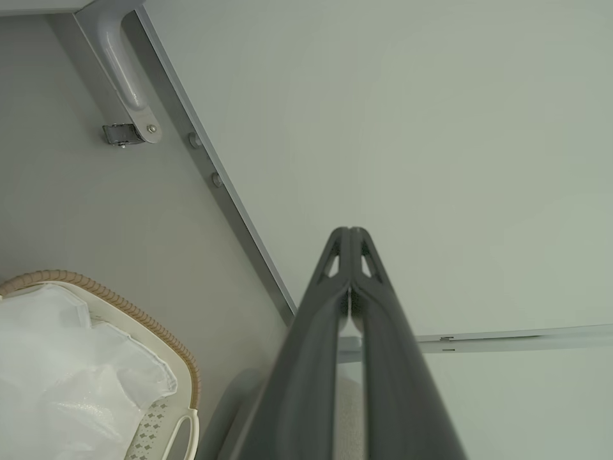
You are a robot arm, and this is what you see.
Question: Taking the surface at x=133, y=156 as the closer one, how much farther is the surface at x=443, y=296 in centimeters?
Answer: 13.8 cm farther.

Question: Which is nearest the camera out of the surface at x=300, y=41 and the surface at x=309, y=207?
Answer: The surface at x=300, y=41 is in front.

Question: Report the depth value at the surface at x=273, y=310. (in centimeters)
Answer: It's 93.4 cm away.

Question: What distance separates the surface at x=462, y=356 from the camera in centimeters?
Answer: Around 83.0 cm.

